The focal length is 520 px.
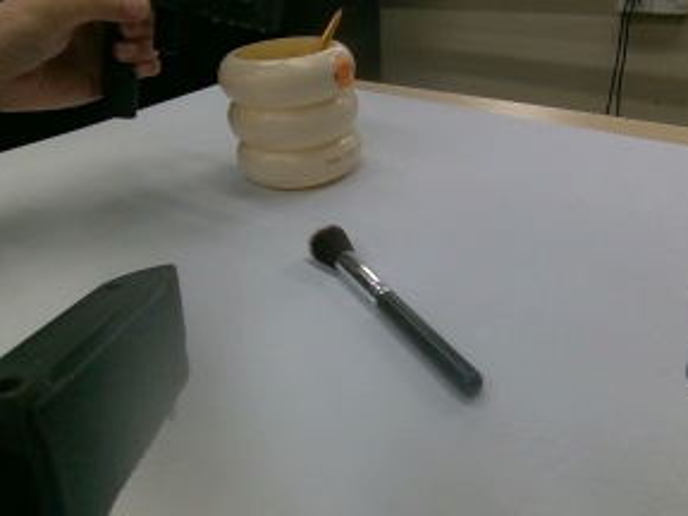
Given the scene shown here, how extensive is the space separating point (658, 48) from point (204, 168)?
1.339 m

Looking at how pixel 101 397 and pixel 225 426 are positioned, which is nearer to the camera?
pixel 101 397

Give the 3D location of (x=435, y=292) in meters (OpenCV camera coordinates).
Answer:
(0.051, 0.019, 0.283)

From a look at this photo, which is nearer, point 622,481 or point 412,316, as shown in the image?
point 622,481

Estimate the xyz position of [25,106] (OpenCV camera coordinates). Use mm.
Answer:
(-215, -103, 368)

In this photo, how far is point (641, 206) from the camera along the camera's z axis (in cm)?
32.9

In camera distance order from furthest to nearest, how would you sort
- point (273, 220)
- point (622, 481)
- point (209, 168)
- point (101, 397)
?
point (209, 168) → point (273, 220) → point (622, 481) → point (101, 397)

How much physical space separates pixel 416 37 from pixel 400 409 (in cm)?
168.3

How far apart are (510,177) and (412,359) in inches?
8.04

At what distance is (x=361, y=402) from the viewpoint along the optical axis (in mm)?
226

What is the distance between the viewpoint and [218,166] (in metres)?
0.473

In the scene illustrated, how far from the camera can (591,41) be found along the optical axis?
137.6 cm

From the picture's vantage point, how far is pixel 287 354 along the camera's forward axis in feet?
0.846

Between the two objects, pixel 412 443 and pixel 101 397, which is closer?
pixel 101 397

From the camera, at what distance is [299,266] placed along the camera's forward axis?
0.321m

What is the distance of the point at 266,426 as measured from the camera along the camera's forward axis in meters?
0.223

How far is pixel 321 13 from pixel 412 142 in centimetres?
106.9

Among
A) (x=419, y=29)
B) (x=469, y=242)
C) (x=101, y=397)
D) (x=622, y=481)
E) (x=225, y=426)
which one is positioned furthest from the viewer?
(x=419, y=29)

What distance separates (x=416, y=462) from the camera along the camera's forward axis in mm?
198

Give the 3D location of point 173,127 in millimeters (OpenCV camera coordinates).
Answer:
(-185, -143, 582)

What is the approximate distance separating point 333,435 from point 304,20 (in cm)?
133.0

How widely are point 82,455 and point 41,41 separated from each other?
1.158 ft

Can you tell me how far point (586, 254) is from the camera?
0.294 metres
